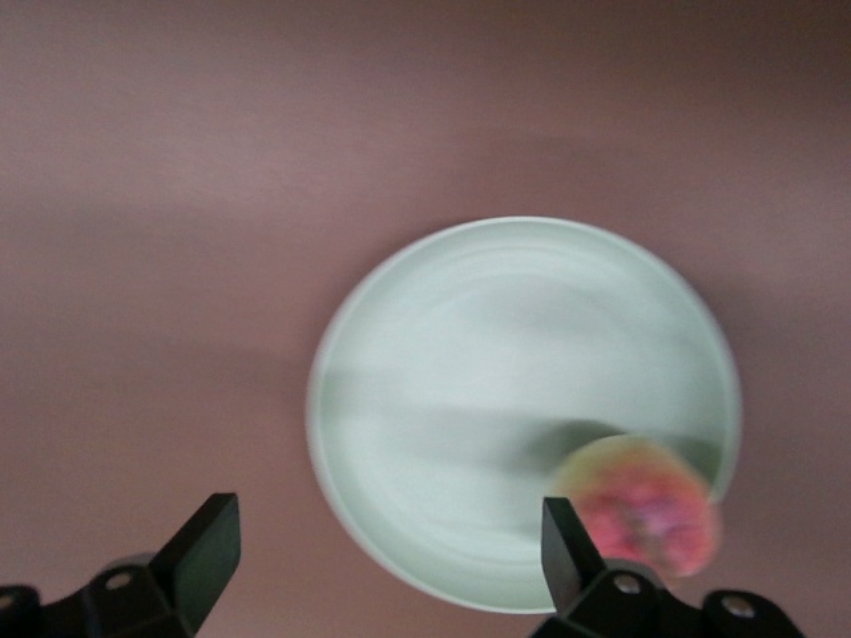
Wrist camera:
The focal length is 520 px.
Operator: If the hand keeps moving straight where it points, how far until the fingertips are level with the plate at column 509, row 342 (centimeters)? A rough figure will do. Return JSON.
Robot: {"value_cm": 13}
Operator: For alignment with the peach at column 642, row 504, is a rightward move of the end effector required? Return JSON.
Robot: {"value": true}
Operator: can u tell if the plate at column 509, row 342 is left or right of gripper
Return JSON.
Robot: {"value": "right"}
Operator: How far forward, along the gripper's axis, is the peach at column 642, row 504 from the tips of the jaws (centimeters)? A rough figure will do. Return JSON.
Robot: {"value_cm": 7}
